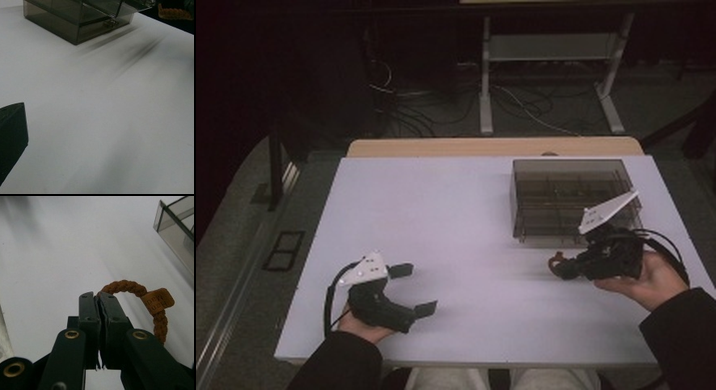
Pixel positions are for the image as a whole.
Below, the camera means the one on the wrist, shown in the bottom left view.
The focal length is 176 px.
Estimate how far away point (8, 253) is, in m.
0.277
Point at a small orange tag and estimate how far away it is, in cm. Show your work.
Pixel: (159, 302)
Opposite edges: (146, 306), (170, 293)
Size in pixels = sqrt((170 - 146)**2 + (306 - 293)**2) = 27 px
Physical size ~ 1.4 cm
Depth = focal length * physical size / size in pixels = 176 * 1.4 / 27 = 9.1 cm
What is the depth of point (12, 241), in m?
0.283
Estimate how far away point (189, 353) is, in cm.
17.7
